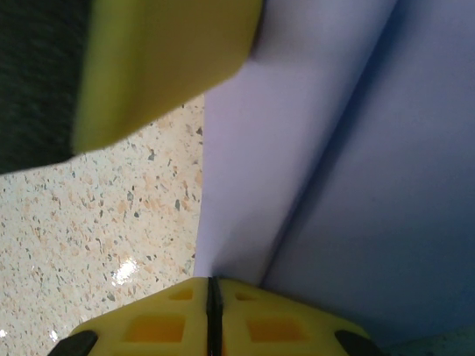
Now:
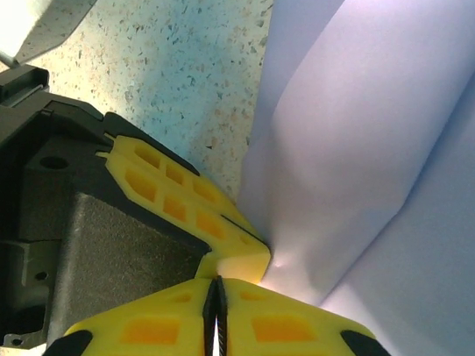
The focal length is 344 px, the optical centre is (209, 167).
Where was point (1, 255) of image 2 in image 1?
out of view
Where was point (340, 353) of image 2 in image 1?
on the gripper
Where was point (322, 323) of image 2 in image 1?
on the gripper
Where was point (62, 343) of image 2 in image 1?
on the gripper
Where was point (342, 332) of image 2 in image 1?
on the gripper
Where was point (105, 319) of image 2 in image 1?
on the gripper
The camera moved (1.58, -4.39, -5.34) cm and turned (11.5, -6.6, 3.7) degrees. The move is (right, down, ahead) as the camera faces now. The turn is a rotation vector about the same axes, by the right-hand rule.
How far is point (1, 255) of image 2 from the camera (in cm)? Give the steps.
In image 1: out of view, so can't triangulate
Depth by eye ≈ 8.6 cm
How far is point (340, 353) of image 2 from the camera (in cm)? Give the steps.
In image 1: it moves with the camera, so can't triangulate
Depth by eye ≈ 5.5 cm
